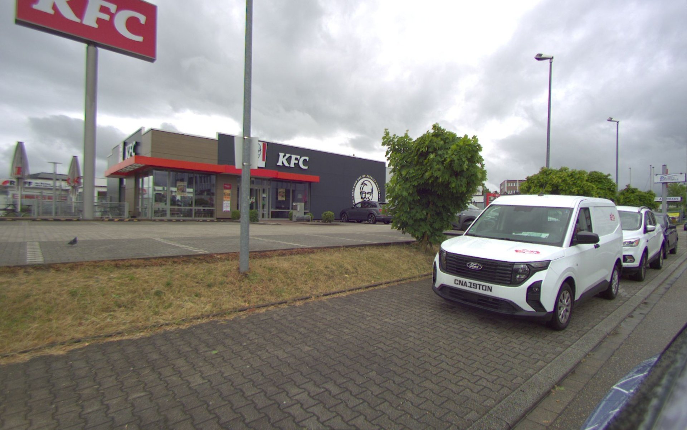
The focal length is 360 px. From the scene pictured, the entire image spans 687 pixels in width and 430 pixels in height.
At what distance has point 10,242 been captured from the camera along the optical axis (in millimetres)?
7360

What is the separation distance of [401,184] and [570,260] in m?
4.17

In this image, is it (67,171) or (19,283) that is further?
(67,171)

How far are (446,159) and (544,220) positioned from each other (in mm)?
2493

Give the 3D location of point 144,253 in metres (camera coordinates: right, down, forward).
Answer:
(-3.48, 0.73, 6.36)

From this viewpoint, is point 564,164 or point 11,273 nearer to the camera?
point 11,273

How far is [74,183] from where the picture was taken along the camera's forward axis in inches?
982

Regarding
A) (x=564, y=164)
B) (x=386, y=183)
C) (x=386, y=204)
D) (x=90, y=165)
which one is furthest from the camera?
(x=90, y=165)

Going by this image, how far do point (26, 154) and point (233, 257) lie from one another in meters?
22.5

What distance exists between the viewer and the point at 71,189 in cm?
2489

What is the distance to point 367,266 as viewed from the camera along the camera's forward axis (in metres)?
7.33

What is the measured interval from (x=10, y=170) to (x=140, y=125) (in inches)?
285

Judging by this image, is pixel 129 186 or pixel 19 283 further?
pixel 129 186

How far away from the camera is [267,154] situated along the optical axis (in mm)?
26265

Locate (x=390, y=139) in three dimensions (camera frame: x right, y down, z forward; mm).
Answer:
(1335, -1777, 9157)

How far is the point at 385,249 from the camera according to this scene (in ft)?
28.1

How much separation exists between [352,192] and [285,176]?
7902 mm

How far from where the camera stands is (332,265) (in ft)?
22.6

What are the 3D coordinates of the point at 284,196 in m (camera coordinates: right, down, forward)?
(-4.20, -1.10, 27.35)

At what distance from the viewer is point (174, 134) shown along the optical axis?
21887mm

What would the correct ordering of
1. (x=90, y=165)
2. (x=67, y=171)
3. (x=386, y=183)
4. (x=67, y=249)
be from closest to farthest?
(x=67, y=249) → (x=386, y=183) → (x=90, y=165) → (x=67, y=171)

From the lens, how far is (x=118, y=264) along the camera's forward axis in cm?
501

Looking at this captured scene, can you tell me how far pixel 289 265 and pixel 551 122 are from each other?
44.3 feet
